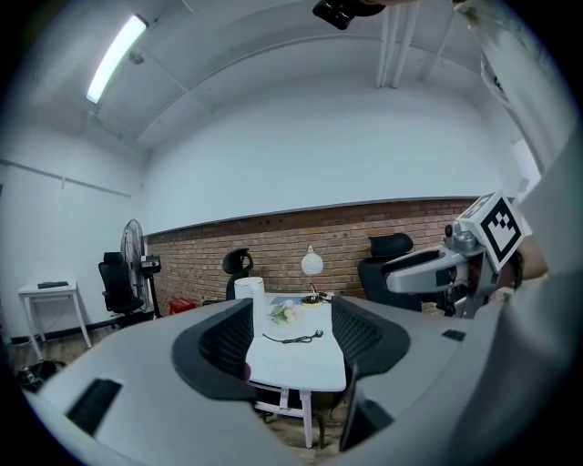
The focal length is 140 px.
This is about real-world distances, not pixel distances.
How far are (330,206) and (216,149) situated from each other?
136.1cm

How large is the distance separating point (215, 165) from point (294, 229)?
3.545 ft

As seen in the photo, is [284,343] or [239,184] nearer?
[284,343]

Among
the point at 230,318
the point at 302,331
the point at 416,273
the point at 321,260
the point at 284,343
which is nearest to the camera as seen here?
the point at 230,318

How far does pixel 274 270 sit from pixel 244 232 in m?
0.46

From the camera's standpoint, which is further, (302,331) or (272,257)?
(272,257)

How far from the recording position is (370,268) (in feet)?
2.60

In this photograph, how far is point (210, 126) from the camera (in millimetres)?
1347

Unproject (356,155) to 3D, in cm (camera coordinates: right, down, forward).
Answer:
(50.3, -61.9, 95.7)

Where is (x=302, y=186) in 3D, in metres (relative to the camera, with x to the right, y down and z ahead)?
(0.074, -0.363, 1.035)

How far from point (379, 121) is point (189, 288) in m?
2.69

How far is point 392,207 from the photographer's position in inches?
39.44

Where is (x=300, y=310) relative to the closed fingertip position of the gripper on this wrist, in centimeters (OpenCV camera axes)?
(3.3, 41.5, 65.1)

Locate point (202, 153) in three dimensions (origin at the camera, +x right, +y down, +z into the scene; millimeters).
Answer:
(-1066, -939, 1322)

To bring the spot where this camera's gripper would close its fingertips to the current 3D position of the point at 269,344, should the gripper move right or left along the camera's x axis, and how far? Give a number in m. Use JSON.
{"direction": "left", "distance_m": 0.107}

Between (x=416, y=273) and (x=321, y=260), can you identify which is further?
(x=321, y=260)

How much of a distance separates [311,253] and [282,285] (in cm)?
50.5

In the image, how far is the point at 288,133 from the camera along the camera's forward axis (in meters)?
1.09

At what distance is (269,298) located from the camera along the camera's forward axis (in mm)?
1007

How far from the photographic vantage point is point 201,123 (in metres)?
1.40

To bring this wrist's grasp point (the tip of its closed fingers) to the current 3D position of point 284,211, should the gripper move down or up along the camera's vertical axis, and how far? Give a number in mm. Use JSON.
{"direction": "up", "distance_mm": 222}

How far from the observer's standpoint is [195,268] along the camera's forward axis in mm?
1382

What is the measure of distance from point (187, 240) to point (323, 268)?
1590 mm

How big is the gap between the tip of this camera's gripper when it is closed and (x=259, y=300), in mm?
528

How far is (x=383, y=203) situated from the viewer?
1020 millimetres

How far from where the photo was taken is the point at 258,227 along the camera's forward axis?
1.24 m

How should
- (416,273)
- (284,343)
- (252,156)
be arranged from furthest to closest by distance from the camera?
1. (252,156)
2. (284,343)
3. (416,273)
